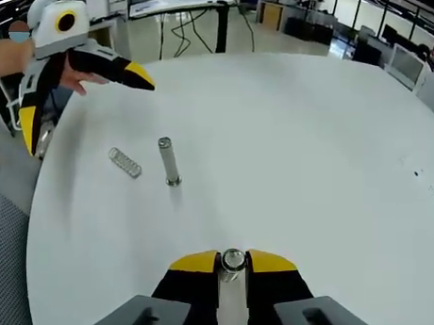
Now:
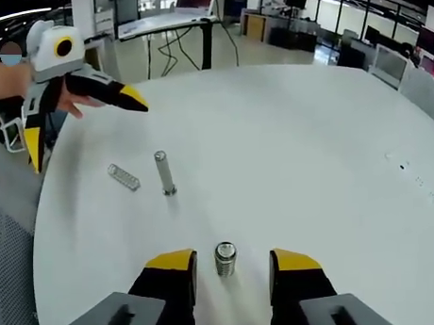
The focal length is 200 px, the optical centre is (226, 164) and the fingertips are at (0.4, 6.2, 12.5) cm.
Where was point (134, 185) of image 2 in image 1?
[135, 171]
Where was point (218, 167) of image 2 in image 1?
[227, 157]
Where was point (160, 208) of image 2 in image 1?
[162, 199]
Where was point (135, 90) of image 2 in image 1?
[142, 68]
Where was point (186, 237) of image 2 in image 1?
[189, 233]
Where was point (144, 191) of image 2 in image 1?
[146, 179]
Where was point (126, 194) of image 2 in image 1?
[126, 181]
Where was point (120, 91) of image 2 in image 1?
[125, 68]
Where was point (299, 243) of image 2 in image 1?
[299, 246]
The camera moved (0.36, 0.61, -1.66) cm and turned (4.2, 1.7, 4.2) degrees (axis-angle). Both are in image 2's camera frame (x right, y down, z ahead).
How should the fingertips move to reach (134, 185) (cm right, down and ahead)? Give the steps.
In image 1: (135, 171)
Lens distortion: small
Without the rotation = (135, 171) rotated by (-4.2, -1.7, -4.2) degrees = (128, 193)
Disparity in y = 193 - 185 = 8 px, too small to triangulate
Depth ~ 22.1 cm
Right of the camera ~ -11.1 cm
Down from the camera ~ 2.5 cm
From the fingertips = (right, down, depth) - fingertips = (-11.1, 2.5, 22.1) - (0.4, 6.2, 12.5) = (-11.5, -3.7, 9.6) cm
Is that point where the fingertips would close? no
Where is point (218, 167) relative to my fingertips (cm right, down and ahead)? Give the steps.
In image 1: (227, 157)
Lens distortion: small
Without the rotation = (227, 157) rotated by (-4.2, -1.7, -4.2) degrees = (221, 172)
Disparity in y = 172 - 167 = 5 px, too small to triangulate
Depth ~ 25.3 cm
Right of the camera = (x - centre x) * depth / focal length = (218 - 226) * 25.3 / 200 = -1.0 cm
Down from the camera = (y - centre y) * depth / focal length = (167 - 164) * 25.3 / 200 = 0.4 cm
From the fingertips = (right, down, depth) - fingertips = (-1.0, 0.4, 25.3) - (0.4, 6.2, 12.5) = (-1.4, -5.8, 12.8) cm
Is that point where the fingertips would close? no
